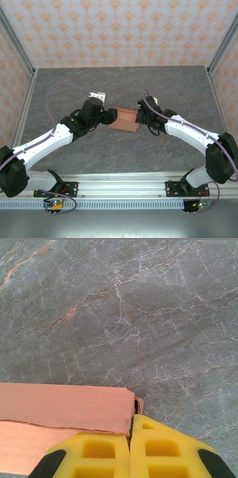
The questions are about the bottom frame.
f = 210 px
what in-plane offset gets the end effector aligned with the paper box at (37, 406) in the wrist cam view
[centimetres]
Left: 4.6 cm; up: 0.3 cm.
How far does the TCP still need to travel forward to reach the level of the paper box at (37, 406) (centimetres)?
Around 1.0 cm.
